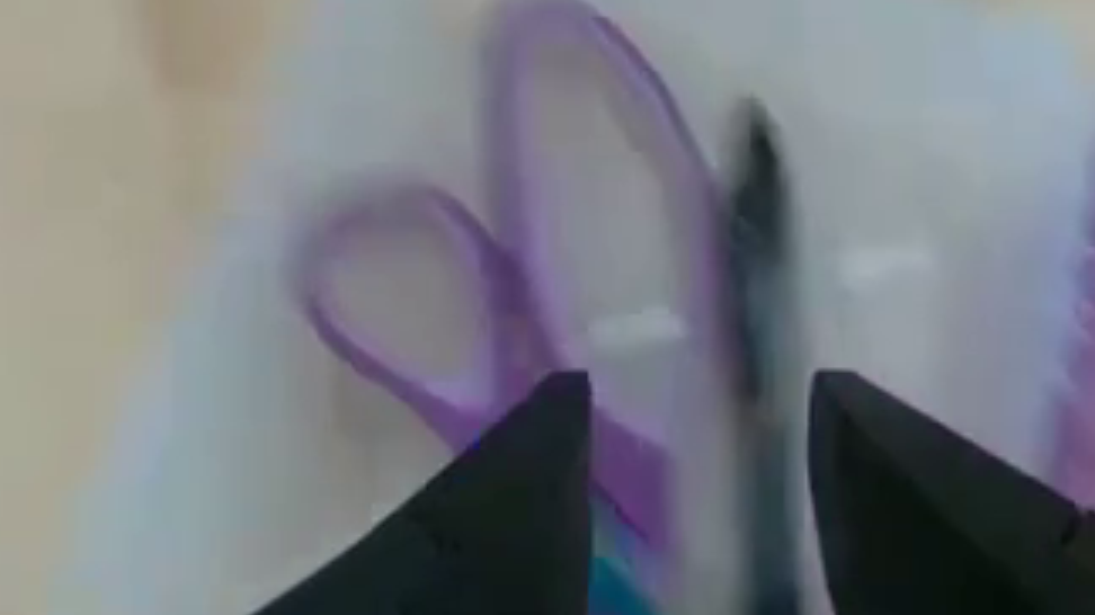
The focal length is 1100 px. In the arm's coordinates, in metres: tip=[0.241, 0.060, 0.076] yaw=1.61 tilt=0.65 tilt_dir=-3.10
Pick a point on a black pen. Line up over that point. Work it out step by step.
Black pen: pixel (758, 336)
Going straight down, the gripper lands at: (657, 468)
Gap right in the picture ~ 0.019 m
Gap up in the picture ~ 0.023 m
Picture right, in the arm's axes = (cos(yaw), sin(yaw)) = (cos(1.61), sin(1.61)) = (-0.039, 0.999)
Picture up, in the arm's axes = (-sin(yaw), cos(yaw)) = (-0.999, -0.039)
Move = gap right * picture right + gap up * picture up = 0.019 * (-0.039, 0.999) + 0.023 * (-0.999, -0.039) = (-0.024, 0.018) m
Target = tip + move = (0.241, 0.060) + (-0.024, 0.018) = (0.217, 0.078) m
Distance to move = sqrt((-0.024)**2 + 0.018**2) = 0.030 m
Already lined up (within 0.02 m)? 0.030 >= 0.02, so no
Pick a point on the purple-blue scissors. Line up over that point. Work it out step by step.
Purple-blue scissors: pixel (525, 255)
Going straight down, the gripper lands at: (657, 468)
Gap right in the picture ~ -0.024 m
Gap up in the picture ~ 0.038 m
Picture right, in the arm's axes = (cos(yaw), sin(yaw)) = (cos(1.61), sin(1.61)) = (-0.039, 0.999)
Picture up, in the arm's axes = (-sin(yaw), cos(yaw)) = (-0.999, -0.039)
Move = gap right * picture right + gap up * picture up = -0.024 * (-0.039, 0.999) + 0.038 * (-0.999, -0.039) = (-0.037, -0.025) m
Target = tip + move = (0.241, 0.060) + (-0.037, -0.025) = (0.204, 0.035) m
Distance to move = sqrt((-0.037)**2 + (-0.025)**2) = 0.045 m
Already lined up (within 0.02 m)? 0.045 >= 0.02, so no
